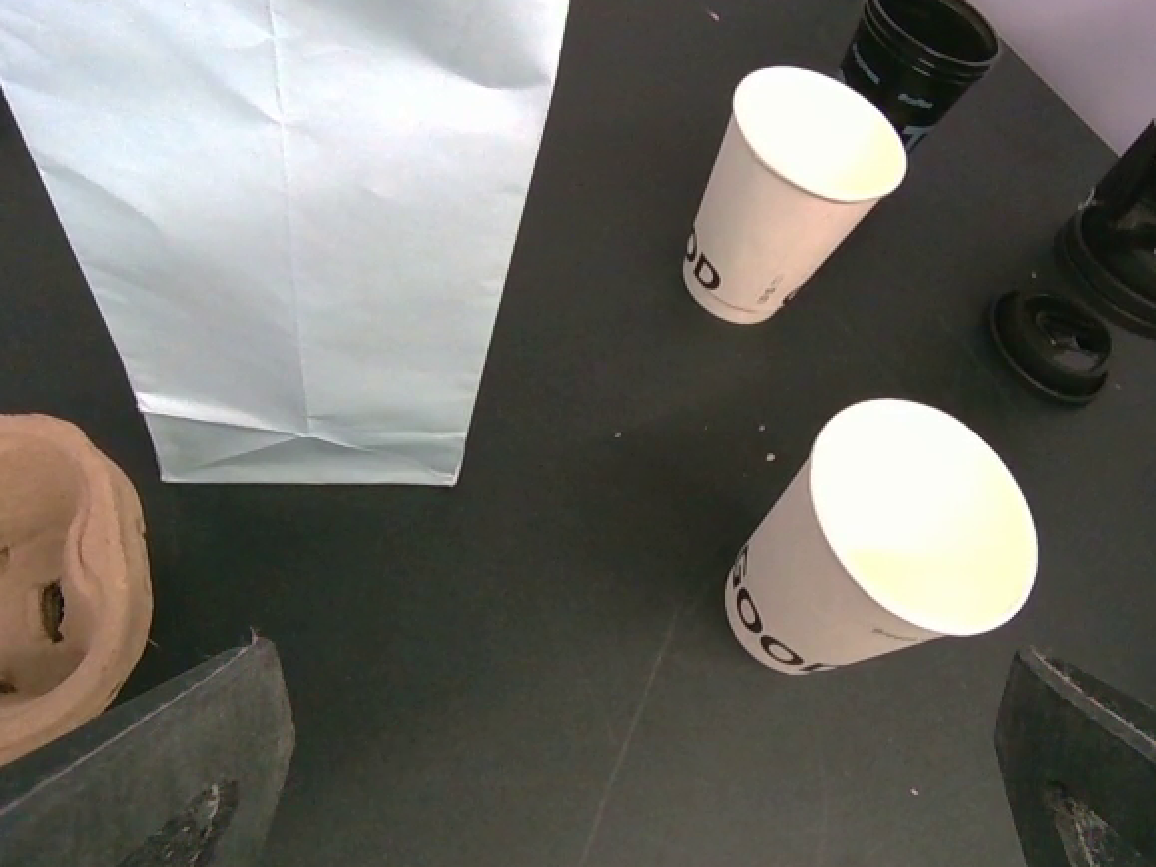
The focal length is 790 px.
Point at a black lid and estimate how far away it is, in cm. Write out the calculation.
Location: (1059, 346)
Edges: (993, 304), (1104, 378)
Size in the image = √((1104 - 993)² + (378 - 304)²) = 133 px
True size ≈ 8.0 cm
Depth = focal length · true size / size in the image = 790 · 8.0 / 133 = 47.5 cm
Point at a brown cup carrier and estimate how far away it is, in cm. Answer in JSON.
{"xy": [72, 546], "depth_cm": 23.5}
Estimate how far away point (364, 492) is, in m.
0.328
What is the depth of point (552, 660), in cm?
31.4
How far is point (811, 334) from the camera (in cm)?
45.2
